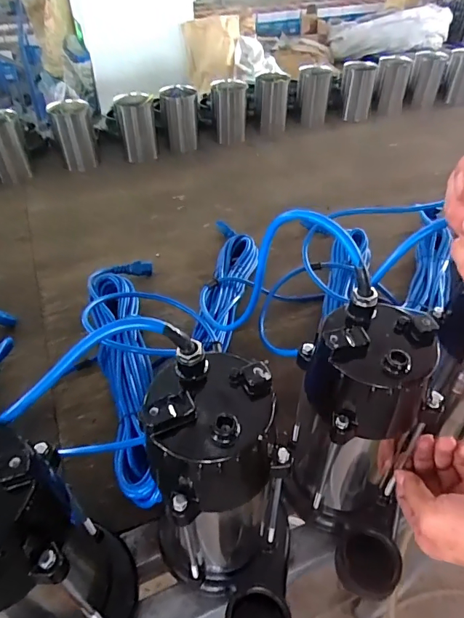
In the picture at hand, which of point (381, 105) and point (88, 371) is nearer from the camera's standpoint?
point (88, 371)

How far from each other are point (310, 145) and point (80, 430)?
0.945m

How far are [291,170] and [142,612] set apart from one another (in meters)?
0.938

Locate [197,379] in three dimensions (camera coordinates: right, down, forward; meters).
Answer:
(-0.023, 0.048, 0.292)

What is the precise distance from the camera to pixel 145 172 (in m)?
1.055

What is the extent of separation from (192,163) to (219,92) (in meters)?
0.180

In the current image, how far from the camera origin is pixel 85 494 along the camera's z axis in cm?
48.1

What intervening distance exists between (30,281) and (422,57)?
125.1 centimetres

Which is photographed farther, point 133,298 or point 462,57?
point 462,57

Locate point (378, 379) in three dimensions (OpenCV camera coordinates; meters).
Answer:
(0.112, 0.054, 0.328)

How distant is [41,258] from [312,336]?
0.526 metres

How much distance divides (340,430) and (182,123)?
3.230ft

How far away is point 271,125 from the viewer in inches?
46.72

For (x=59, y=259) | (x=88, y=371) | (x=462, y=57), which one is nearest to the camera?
(x=88, y=371)

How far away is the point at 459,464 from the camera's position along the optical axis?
1.229 feet

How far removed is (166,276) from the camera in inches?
30.31

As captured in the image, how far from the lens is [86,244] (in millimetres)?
839

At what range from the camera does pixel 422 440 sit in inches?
14.58

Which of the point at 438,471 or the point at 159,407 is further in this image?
the point at 438,471

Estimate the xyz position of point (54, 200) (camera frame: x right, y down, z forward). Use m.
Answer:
(-0.395, -0.241, 0.956)

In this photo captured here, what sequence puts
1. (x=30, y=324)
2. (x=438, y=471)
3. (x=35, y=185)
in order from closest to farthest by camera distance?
(x=438, y=471) < (x=30, y=324) < (x=35, y=185)

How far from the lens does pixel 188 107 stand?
1.053 metres

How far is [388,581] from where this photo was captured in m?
0.364
